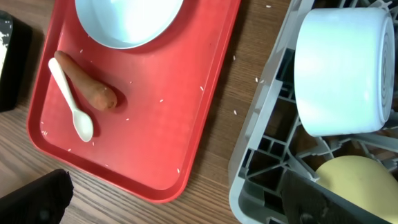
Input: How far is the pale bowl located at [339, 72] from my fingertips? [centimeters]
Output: Roughly 14.4 cm
